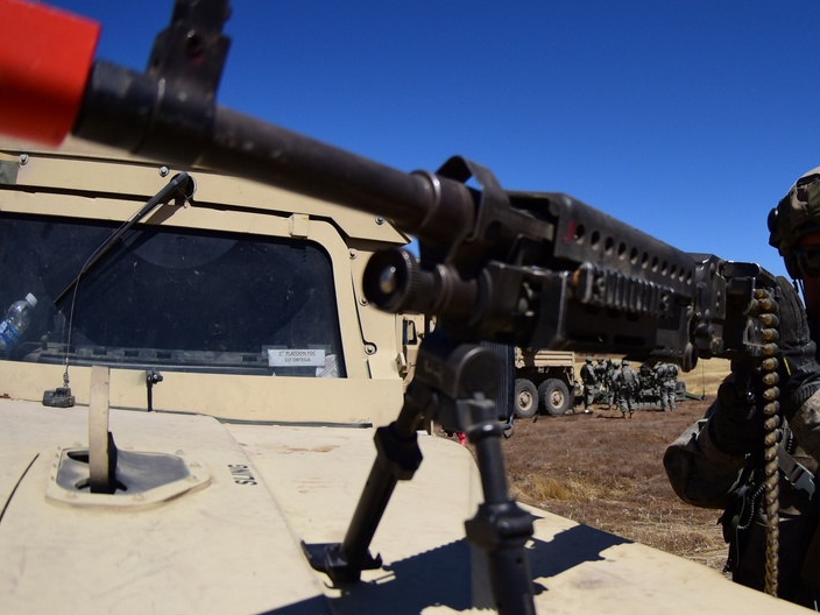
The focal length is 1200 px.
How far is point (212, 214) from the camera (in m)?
2.42
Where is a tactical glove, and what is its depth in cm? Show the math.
Position in the image: (796, 351)
Edge pixels: (786, 280), (799, 408)
Size in the image = sqrt((799 - 786)^2 + (408 - 280)^2) = 129 px
Physical size: about 20.0 cm
Depth = focal length * physical size / size in the image = 1200 * 20.0 / 129 = 186.0 cm
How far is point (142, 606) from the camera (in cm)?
135.3
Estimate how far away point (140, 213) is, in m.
2.35
